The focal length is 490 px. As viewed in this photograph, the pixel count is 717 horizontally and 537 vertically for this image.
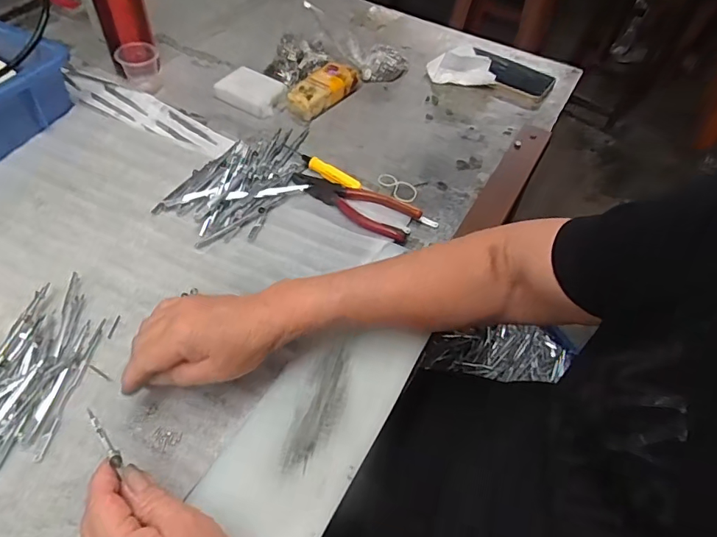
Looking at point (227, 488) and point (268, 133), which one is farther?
point (268, 133)

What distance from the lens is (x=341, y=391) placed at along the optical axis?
39.4 centimetres

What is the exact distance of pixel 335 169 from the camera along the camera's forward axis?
55.6cm

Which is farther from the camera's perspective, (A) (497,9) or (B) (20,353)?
(A) (497,9)

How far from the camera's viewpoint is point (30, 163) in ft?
1.744

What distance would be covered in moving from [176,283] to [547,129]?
49.4cm

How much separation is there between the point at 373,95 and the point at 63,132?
1.268 ft

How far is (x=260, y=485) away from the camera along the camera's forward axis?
0.346 metres

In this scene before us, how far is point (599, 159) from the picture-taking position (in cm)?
151.6

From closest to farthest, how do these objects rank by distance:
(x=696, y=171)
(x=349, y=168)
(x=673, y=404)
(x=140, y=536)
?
(x=673, y=404)
(x=140, y=536)
(x=349, y=168)
(x=696, y=171)

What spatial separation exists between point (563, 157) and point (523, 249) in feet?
4.295

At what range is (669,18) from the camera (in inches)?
62.69

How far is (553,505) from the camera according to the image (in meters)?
0.276

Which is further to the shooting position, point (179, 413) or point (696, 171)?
point (696, 171)

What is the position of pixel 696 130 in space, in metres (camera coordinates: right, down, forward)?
(0.983, -0.402, 1.415)

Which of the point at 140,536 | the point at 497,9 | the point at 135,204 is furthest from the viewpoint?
the point at 497,9

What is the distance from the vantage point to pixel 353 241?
494 millimetres

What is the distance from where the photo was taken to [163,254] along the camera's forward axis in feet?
1.579

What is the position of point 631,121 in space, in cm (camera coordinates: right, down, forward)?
(86.4, -46.5, 153.8)

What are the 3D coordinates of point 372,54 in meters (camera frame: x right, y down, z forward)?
(0.019, -0.299, 0.677)

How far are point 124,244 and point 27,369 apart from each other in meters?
0.147

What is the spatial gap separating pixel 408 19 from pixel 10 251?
65.8cm

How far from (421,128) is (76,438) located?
0.503 m
